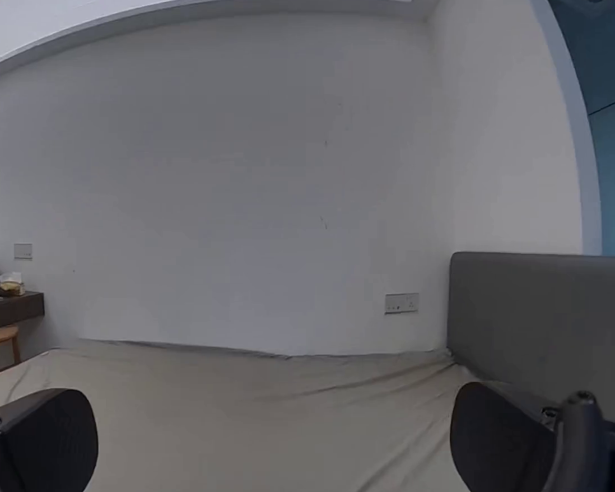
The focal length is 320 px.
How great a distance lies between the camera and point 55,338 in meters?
1.43

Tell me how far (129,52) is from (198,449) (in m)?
2.02

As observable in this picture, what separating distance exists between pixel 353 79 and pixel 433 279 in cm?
109.5

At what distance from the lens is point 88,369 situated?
1.06 meters

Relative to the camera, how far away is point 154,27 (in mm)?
1467

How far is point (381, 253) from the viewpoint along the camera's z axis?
151.1cm

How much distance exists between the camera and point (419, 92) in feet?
5.01

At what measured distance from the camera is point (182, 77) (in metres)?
1.48

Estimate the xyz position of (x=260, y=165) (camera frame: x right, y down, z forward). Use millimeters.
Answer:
(-224, -388, 1491)

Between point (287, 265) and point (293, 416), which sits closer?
point (293, 416)

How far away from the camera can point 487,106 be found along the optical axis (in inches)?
45.55

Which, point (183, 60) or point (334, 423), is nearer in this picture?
point (334, 423)

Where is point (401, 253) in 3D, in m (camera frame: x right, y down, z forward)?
(0.460, 0.038, 1.515)

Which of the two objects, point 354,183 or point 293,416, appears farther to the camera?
point 354,183

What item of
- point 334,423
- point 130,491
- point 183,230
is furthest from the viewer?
point 183,230

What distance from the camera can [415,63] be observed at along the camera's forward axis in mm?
1532

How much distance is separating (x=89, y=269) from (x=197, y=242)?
2.159 feet

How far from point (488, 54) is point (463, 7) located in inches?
13.24

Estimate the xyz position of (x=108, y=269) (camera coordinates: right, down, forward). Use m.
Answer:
(-1.041, 0.132, 1.452)

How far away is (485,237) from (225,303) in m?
1.23

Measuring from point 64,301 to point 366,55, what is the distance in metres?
2.18

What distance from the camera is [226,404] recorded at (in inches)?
37.72

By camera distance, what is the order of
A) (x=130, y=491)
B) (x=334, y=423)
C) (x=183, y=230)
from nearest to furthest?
(x=130, y=491) → (x=334, y=423) → (x=183, y=230)
